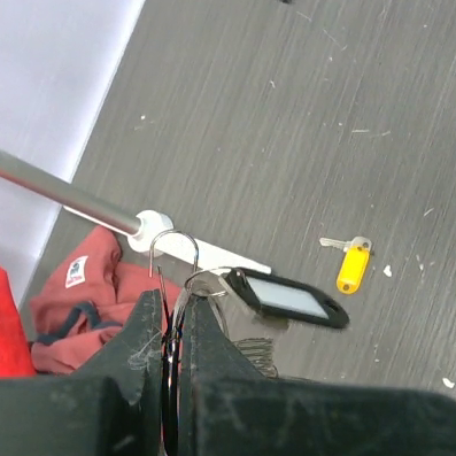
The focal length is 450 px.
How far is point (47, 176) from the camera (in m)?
0.452
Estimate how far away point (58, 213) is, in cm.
74.1
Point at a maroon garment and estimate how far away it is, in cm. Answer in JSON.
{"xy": [93, 276], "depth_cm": 59.2}
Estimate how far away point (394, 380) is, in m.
0.392
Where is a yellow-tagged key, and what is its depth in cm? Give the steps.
Position in the image: (356, 249)
Edges: (345, 242), (347, 293)
Apparent size = sqrt((347 - 345)^2 + (293 - 242)^2) = 51 px
True size: about 5.2 cm
Depth = focal length * true size / apparent size = 450 * 5.2 / 51 = 45.9 cm
